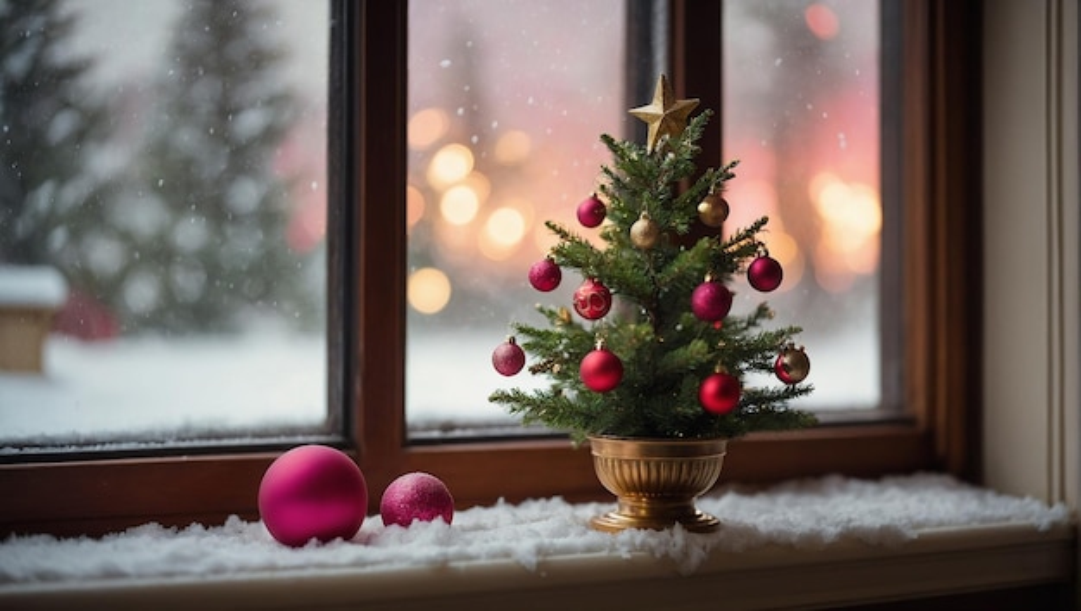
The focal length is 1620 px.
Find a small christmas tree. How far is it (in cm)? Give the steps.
Pixel: (657, 304)
Edges: (653, 435), (663, 80)
Apparent size = √((663 - 653)² + (435 - 80)²) = 355 px
Physical size ≈ 26.7 cm
Distance = focal length · physical size / apparent size = 1620 · 26.7 / 355 = 121.8 cm
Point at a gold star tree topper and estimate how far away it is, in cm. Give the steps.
Pixel: (665, 113)
Edges: (650, 151), (670, 85)
Apparent size = √((670 - 650)² + (151 - 85)²) = 69 px
Physical size ≈ 5.3 cm
Distance = focal length · physical size / apparent size = 1620 · 5.3 / 69 = 124.4 cm
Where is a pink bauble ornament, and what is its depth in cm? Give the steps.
Pixel: (313, 496)
Edges: (259, 506), (366, 485)
Apparent size = √((366 - 259)² + (506 - 485)²) = 109 px
Physical size ≈ 7.7 cm
Distance = focal length · physical size / apparent size = 1620 · 7.7 / 109 = 114.4 cm
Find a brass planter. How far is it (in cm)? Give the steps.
Pixel: (657, 480)
Edges: (598, 478), (715, 480)
Apparent size = √((715 - 598)² + (480 - 478)²) = 117 px
Physical size ≈ 8.8 cm
Distance = focal length · physical size / apparent size = 1620 · 8.8 / 117 = 121.8 cm
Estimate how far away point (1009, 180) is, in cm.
147.6
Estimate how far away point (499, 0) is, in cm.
137.5
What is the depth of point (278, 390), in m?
1.298
